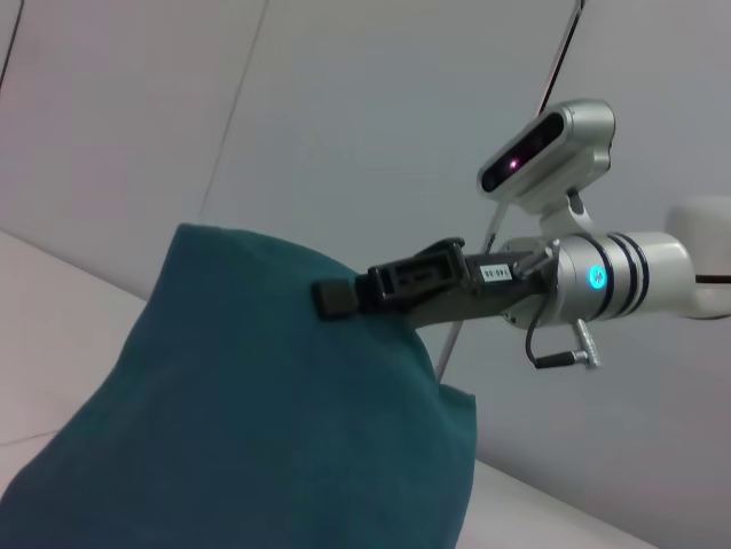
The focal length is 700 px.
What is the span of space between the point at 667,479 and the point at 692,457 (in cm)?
3.5

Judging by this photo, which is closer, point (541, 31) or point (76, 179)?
point (541, 31)

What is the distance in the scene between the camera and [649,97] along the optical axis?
73.1 centimetres

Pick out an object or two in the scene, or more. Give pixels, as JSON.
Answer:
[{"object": "shirt", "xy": [262, 423]}]

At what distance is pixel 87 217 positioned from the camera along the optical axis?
3.294ft

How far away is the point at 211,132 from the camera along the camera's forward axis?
928mm

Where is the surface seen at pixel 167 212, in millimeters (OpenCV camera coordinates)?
(-271, -85, 958)

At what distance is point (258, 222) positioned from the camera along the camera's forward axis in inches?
35.68

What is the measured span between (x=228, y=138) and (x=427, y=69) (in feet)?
0.914

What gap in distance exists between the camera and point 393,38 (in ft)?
2.723

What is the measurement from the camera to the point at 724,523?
0.727 meters

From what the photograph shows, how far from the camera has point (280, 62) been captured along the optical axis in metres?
0.887

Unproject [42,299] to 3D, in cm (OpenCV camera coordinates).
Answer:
(-37.3, 2.9, 81.2)

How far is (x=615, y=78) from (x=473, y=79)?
0.150 m

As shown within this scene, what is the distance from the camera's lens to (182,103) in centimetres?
94.2

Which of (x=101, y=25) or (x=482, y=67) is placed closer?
(x=482, y=67)

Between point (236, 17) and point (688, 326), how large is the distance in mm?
654

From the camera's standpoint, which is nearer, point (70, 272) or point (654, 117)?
point (654, 117)
